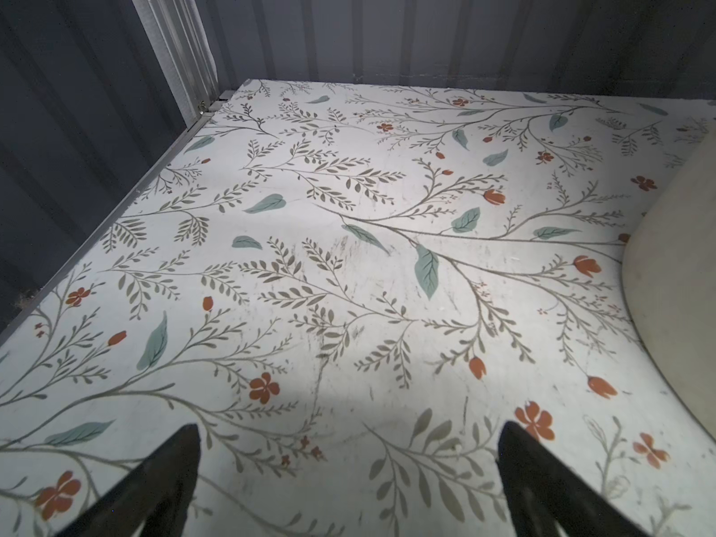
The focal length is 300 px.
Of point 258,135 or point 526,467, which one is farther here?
point 258,135

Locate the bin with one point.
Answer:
(708, 255)

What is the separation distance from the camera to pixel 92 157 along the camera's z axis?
10.99 inches

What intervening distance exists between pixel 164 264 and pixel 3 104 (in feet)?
0.558

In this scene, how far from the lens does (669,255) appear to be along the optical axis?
135mm

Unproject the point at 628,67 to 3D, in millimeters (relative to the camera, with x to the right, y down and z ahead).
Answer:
(288, -200, 332)

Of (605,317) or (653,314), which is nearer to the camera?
(653,314)

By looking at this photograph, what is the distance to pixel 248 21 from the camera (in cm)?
34.7

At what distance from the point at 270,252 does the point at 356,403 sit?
0.357ft

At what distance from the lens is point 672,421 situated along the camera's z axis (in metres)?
0.139

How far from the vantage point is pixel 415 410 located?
0.143m

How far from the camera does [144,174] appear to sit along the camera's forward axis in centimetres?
34.1

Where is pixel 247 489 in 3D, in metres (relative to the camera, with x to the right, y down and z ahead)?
(-0.047, 0.087, 0.125)

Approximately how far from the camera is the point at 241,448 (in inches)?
5.26

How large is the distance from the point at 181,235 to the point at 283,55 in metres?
0.273

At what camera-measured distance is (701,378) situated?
0.407ft

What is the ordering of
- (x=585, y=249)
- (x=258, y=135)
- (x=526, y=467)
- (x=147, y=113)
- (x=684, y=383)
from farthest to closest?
(x=147, y=113)
(x=258, y=135)
(x=585, y=249)
(x=684, y=383)
(x=526, y=467)

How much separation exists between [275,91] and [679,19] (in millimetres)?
408
